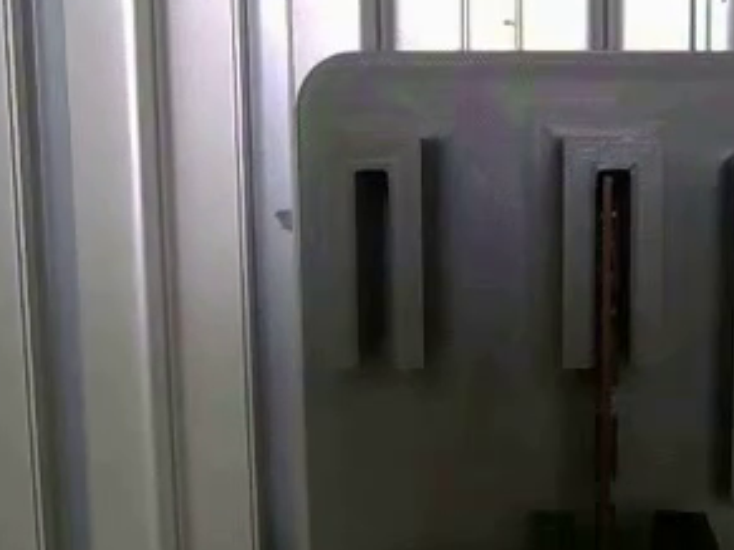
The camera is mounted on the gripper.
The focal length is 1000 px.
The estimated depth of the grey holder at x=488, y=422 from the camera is 17 centimetres.
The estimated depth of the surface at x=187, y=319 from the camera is 19 centimetres.
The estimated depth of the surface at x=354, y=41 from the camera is 18 centimetres.
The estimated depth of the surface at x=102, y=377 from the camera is 19 centimetres.
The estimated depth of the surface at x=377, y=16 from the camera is 18 centimetres.
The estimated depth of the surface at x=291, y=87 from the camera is 18 centimetres.
